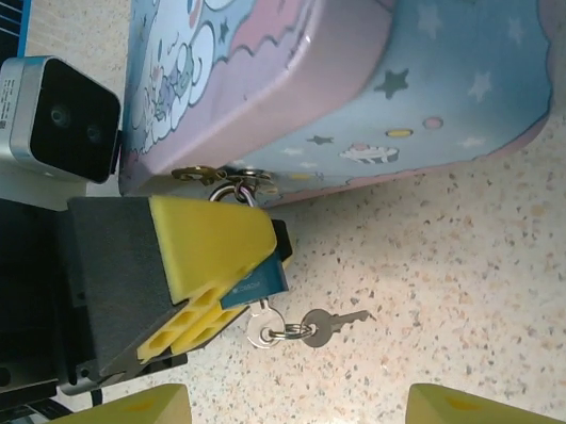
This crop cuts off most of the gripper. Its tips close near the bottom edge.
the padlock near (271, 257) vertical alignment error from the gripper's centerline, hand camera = up by 7 millimetres
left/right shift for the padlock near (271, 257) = left by 9 millimetres
